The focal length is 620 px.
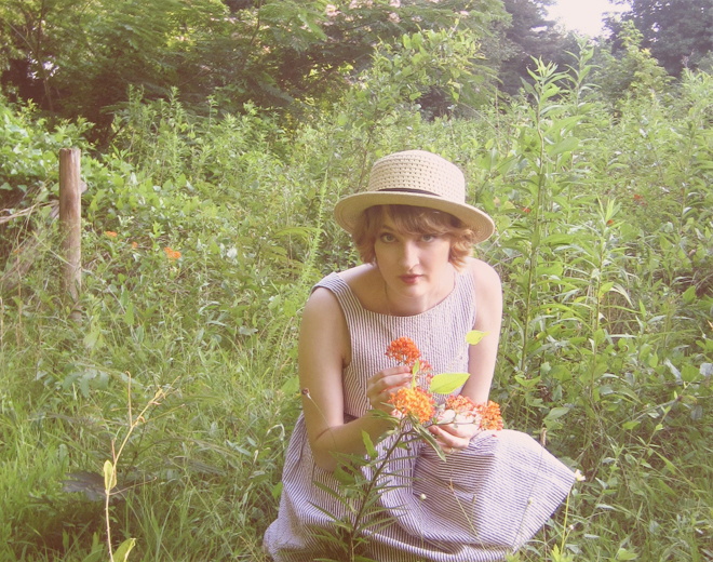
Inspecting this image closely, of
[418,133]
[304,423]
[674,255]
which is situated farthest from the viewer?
[418,133]

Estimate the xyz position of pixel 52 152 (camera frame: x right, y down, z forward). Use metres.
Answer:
(-1.92, -0.81, 3.90)

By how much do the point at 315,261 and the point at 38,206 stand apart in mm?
1619

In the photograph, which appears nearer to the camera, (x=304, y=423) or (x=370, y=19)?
(x=304, y=423)

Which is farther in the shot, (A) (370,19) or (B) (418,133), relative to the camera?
(A) (370,19)

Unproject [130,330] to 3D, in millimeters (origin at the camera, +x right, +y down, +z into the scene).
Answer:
(-1005, 218, 2746)

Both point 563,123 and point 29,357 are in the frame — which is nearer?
point 563,123

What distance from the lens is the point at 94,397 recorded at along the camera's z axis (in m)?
2.52

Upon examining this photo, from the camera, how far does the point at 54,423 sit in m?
2.37

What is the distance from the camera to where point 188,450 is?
202 cm

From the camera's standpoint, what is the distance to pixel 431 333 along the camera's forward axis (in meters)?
1.89

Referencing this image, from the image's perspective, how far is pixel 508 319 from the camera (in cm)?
256

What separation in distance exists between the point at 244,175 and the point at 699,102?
9.79ft

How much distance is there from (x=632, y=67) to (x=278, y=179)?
27.7ft

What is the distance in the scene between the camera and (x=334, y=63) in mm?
6828

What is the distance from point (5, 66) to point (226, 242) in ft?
14.1

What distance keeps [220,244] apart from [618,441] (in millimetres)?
2164

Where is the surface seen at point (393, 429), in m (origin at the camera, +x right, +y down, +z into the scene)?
(0.08, 0.32, 1.34)

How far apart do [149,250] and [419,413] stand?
2737 millimetres

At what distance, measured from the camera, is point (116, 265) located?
11.2ft

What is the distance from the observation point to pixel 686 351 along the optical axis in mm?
2750

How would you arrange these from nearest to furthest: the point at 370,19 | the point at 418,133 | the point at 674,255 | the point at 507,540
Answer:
the point at 507,540
the point at 674,255
the point at 418,133
the point at 370,19

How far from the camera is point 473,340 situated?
1264 mm
